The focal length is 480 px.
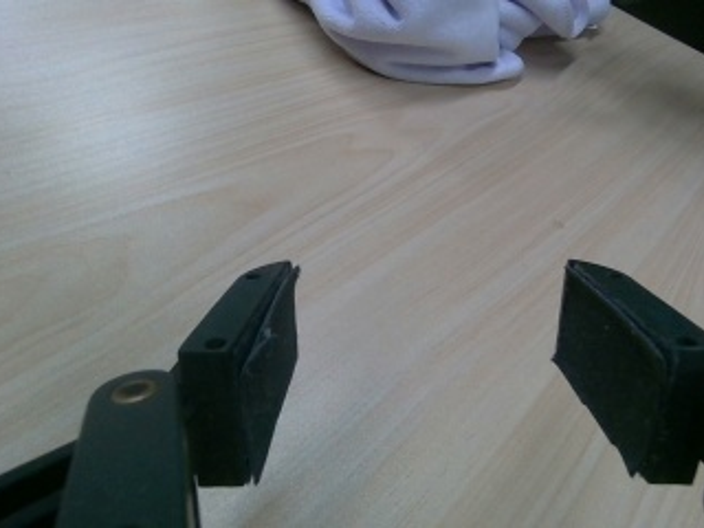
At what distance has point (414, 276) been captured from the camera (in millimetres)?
206

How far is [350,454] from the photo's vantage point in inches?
6.10

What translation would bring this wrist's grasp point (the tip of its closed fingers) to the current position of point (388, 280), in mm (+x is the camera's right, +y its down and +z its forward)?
(-1, -1, 90)

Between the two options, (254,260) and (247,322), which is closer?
(247,322)

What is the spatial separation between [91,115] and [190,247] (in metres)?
0.091

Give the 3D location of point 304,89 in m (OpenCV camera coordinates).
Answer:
(-0.027, -0.101, 0.278)

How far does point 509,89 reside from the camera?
12.99 inches

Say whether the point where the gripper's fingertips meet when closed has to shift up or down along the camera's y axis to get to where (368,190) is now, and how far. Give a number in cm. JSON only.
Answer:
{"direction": "up", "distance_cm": 4.4}

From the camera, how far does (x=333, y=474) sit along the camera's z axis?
150 mm

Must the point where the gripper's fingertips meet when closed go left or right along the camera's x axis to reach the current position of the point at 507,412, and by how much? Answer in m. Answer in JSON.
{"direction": "right", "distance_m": 0.041}

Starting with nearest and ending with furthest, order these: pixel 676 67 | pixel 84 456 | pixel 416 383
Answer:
pixel 84 456 < pixel 416 383 < pixel 676 67

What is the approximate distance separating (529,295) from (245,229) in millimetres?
128

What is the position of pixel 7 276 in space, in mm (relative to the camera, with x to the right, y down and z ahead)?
(-118, 4, 171)

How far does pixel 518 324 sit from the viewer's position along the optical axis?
0.201 meters

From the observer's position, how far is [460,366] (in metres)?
0.183

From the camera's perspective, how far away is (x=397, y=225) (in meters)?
0.223

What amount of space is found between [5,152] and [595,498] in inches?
10.39

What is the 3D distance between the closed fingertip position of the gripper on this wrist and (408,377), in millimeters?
72

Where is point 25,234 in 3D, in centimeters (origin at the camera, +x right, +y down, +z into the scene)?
(-12.0, -1.1, 18.3)

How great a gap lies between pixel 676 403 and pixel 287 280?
0.070 metres

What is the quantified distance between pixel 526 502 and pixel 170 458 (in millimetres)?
139

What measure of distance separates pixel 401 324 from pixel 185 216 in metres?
0.099

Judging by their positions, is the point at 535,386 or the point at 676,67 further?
the point at 676,67

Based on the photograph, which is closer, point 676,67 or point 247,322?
point 247,322

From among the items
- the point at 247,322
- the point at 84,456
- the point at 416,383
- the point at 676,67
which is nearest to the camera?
the point at 84,456

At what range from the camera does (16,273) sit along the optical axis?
17.2 cm

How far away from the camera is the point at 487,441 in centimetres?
16.6
